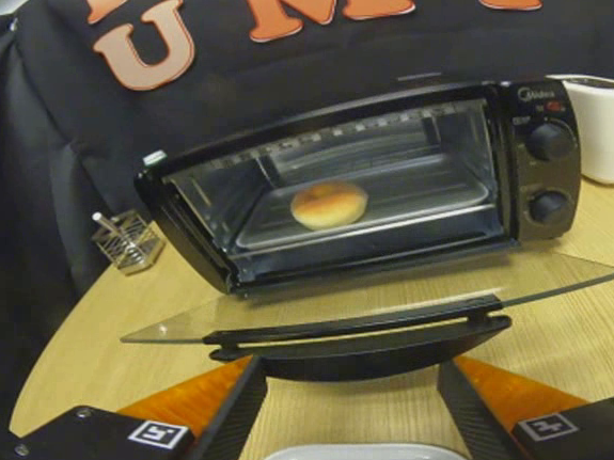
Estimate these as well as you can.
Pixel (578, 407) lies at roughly 3 inches from the camera.
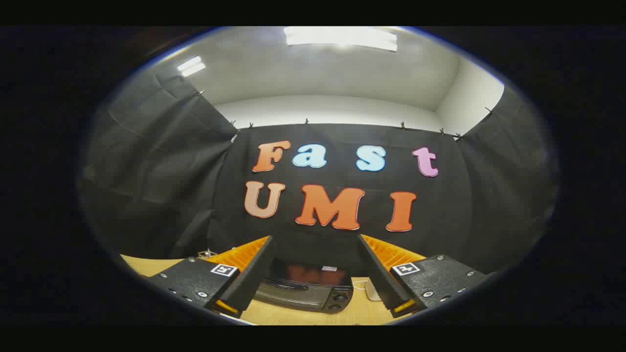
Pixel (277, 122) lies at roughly 73 inches from the camera.
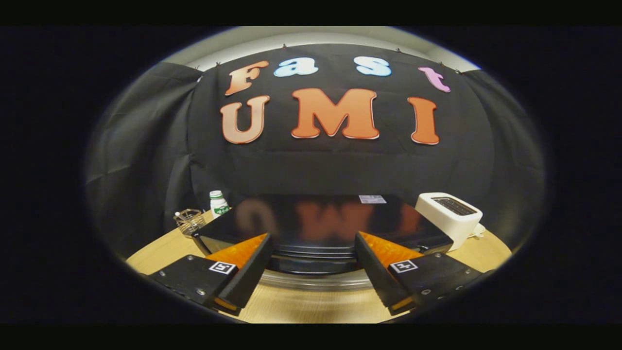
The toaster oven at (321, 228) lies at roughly 8 inches from the camera.
